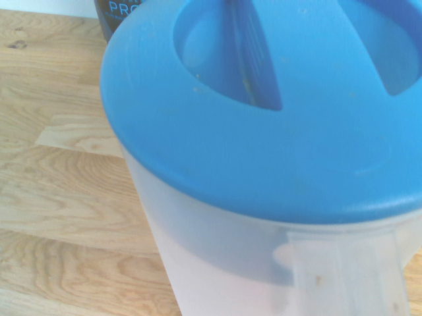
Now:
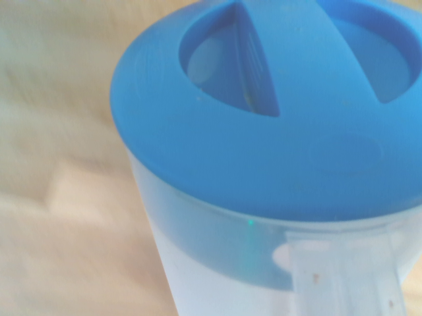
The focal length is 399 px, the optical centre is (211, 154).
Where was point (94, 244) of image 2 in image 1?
out of view
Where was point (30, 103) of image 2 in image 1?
[144, 296]
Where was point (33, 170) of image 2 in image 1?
out of view
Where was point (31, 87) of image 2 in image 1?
[145, 269]
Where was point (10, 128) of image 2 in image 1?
out of view
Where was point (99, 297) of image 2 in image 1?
out of view
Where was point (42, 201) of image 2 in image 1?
out of view
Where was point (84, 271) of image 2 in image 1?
out of view
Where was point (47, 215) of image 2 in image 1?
out of view
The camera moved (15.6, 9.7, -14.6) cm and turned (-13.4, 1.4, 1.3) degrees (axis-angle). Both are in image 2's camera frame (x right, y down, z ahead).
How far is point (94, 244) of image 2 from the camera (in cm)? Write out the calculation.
In image 1: out of view, so can't triangulate
Depth ≈ 40.3 cm
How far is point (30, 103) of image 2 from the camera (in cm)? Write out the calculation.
In image 1: (144, 296)
Lens distortion: small
Corrected for the turn = (144, 296) rotated by (13.4, -1.4, -1.3) degrees = (140, 199)
Shift in x = 140 - 30 = 110 px
Pixels from centre = 140 - 211 = -71 px
Depth = (focal length · move right - pixels from centre · move ahead) / shift = (399 · 15.6 - (-71) · (-14.6)) / 110 = (6224.4 - 1036.6) / 110 = 5187.8 / 110 = 47.2 cm
